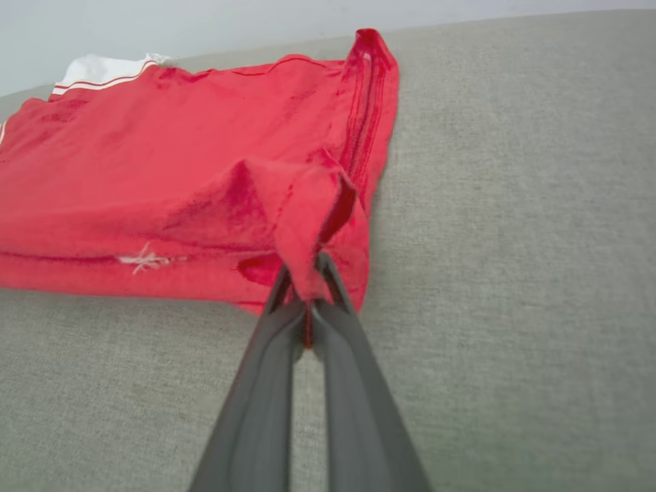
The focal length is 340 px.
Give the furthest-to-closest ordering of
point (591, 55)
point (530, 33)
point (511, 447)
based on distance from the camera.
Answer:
1. point (530, 33)
2. point (591, 55)
3. point (511, 447)

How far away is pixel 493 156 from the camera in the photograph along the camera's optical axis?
21.0 cm

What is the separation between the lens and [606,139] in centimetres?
20.9

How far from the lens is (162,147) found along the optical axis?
0.880ft

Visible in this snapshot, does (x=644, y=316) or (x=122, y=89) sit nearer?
(x=644, y=316)

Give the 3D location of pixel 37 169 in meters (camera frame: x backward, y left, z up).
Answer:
(-0.275, 0.260, 0.069)

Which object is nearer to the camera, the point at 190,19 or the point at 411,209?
the point at 411,209

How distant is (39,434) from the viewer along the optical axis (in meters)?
0.161

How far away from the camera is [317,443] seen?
0.142 metres

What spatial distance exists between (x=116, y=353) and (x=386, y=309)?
148 mm

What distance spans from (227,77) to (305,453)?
330 millimetres

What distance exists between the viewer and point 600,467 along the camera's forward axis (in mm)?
126

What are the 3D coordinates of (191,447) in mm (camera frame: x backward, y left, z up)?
(-148, 62, -93)

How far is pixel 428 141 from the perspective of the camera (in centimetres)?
22.5

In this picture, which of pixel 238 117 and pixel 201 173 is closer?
pixel 201 173

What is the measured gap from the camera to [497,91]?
0.811ft

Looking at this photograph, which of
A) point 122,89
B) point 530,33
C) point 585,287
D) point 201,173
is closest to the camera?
point 585,287

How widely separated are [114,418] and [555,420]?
0.656 feet

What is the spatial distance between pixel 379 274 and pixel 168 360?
0.119 meters

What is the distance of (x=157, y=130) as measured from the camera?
0.944 ft

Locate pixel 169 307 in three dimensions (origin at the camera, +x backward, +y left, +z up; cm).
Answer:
(-18.3, 8.9, -3.5)

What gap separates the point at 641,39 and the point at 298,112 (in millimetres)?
290

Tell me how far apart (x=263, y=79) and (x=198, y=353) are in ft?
0.847
